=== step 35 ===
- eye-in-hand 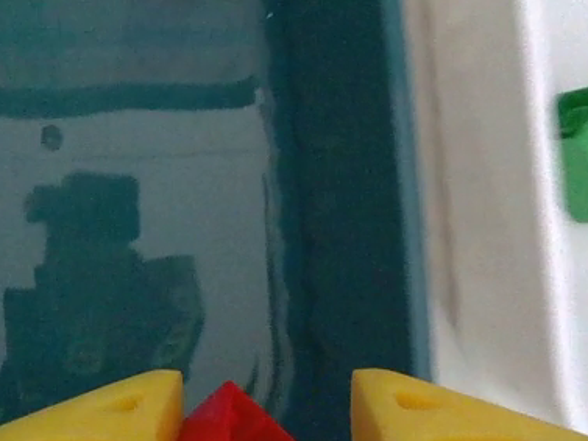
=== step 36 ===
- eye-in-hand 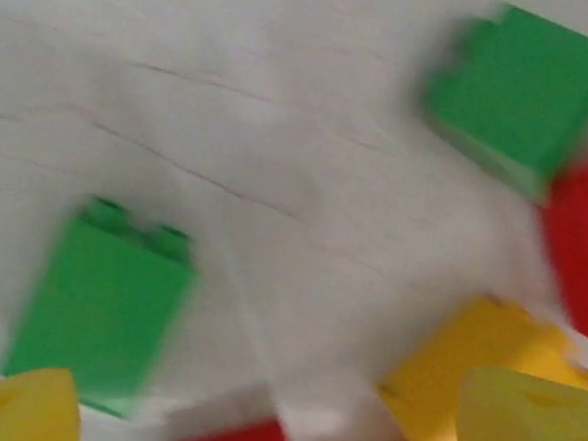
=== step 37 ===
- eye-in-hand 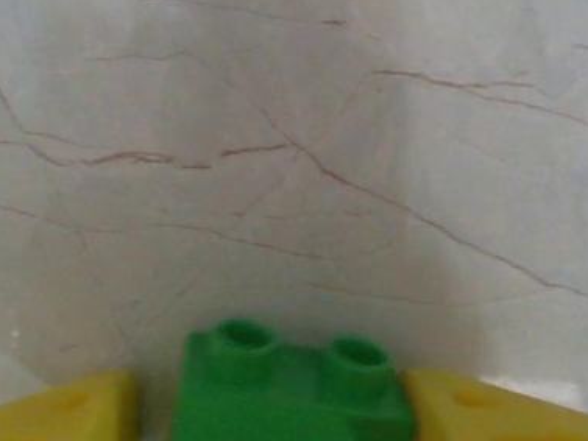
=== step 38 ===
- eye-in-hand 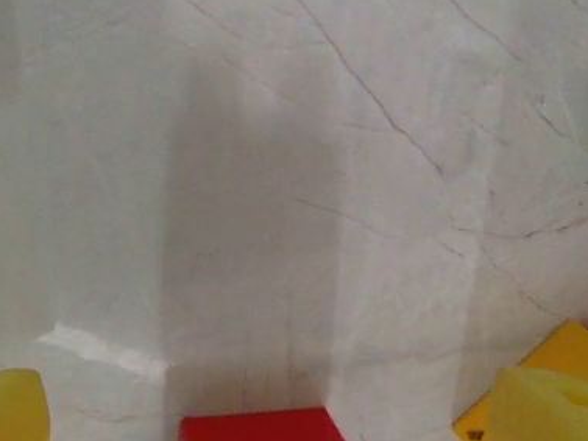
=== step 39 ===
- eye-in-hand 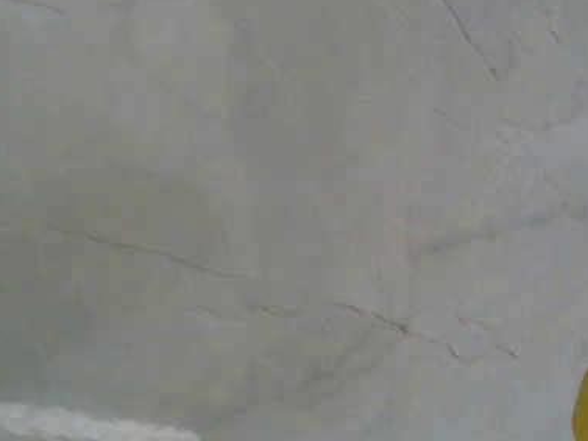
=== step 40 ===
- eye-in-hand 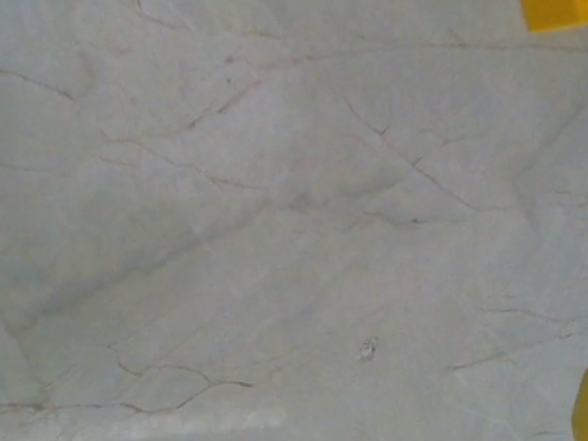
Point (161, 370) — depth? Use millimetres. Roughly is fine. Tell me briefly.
Close to 147 millimeters.
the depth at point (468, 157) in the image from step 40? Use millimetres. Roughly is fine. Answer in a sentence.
It's 188 millimeters away.
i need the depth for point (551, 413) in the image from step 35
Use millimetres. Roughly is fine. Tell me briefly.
163 millimeters from the camera.
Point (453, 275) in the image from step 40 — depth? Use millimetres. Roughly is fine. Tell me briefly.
192 millimeters.
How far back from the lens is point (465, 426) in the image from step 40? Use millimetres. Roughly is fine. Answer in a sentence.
It's about 203 millimeters away.
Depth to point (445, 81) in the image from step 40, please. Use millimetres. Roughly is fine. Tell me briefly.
Close to 180 millimeters.
